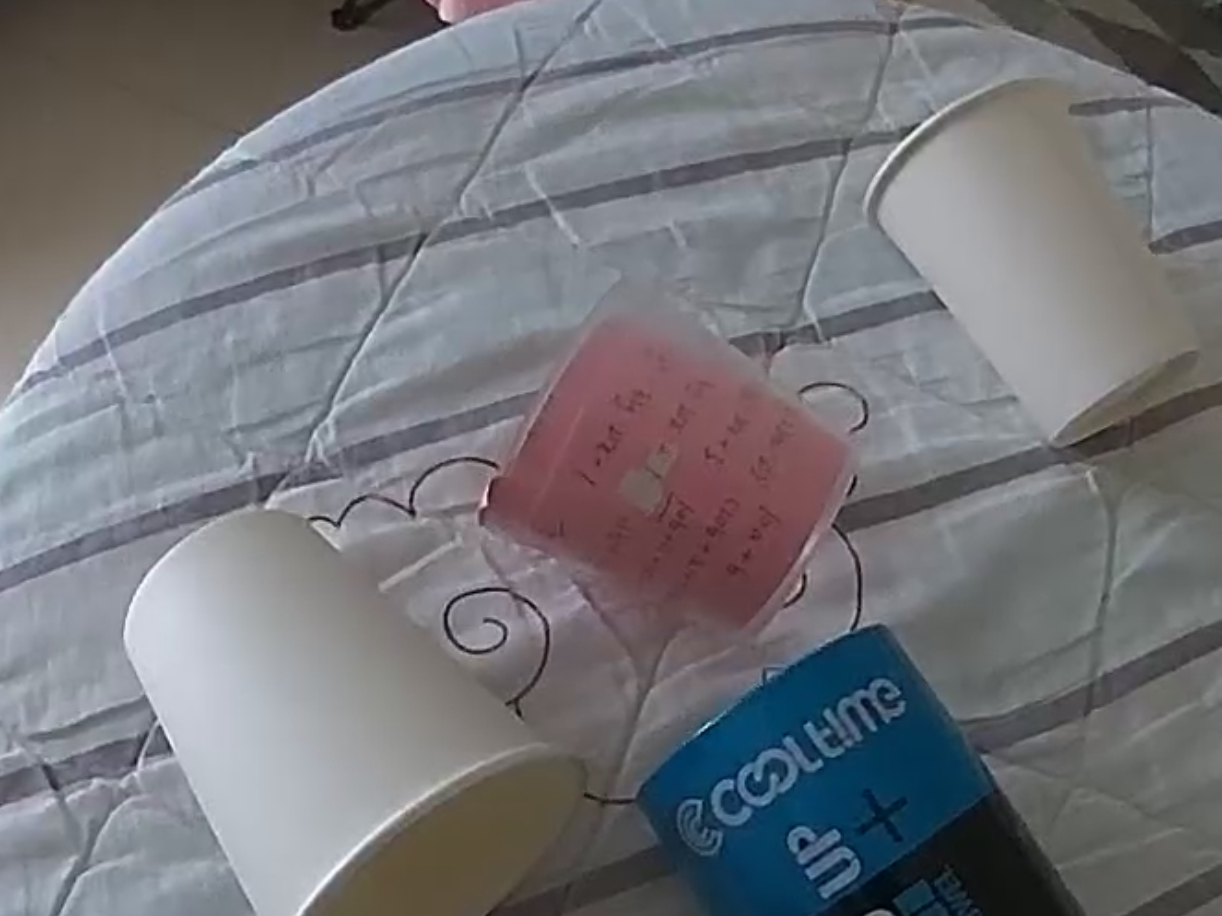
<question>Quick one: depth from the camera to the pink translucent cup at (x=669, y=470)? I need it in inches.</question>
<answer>Maybe 9.3 inches.</answer>
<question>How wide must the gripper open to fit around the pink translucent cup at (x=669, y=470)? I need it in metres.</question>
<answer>Approximately 0.065 metres.</answer>
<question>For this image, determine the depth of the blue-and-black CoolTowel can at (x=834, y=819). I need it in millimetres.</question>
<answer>It's roughly 199 millimetres from the lens.</answer>
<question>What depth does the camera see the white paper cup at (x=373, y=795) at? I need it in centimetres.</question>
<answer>That's 18.9 centimetres.</answer>
